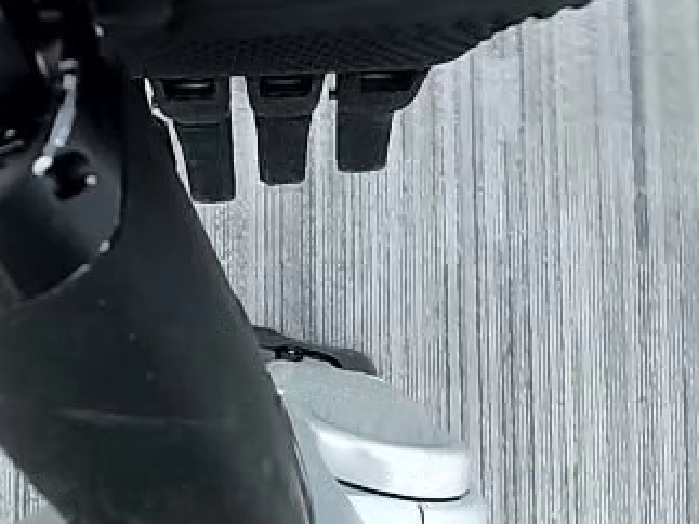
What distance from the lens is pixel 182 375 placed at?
0.078 metres

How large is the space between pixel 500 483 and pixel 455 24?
1.894ft

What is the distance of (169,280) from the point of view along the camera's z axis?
72mm

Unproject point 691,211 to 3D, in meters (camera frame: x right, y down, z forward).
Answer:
(0.275, -0.043, 0.616)

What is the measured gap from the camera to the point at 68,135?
0.183ft

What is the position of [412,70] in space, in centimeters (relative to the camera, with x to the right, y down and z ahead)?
(0.8, -2.6, 9.1)

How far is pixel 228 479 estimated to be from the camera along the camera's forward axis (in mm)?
95

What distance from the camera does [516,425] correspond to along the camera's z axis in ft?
1.958

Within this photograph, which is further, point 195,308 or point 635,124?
point 635,124

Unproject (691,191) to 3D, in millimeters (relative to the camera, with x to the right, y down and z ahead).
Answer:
(276, -59, 616)

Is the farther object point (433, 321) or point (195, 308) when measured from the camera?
point (433, 321)

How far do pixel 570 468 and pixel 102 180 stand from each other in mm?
605

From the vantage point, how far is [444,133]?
0.596 m

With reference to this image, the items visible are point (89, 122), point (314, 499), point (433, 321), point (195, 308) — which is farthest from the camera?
point (433, 321)

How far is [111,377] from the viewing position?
71 mm

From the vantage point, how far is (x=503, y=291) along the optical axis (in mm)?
598

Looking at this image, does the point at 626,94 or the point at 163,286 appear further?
the point at 626,94

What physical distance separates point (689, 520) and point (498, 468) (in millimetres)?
155

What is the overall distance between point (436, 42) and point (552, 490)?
0.589 meters

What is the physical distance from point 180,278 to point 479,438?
21.75 inches

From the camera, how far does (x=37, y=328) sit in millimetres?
63

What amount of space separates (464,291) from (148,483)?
0.523 m

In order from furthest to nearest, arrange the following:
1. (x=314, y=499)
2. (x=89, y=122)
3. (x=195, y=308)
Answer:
(x=314, y=499)
(x=195, y=308)
(x=89, y=122)
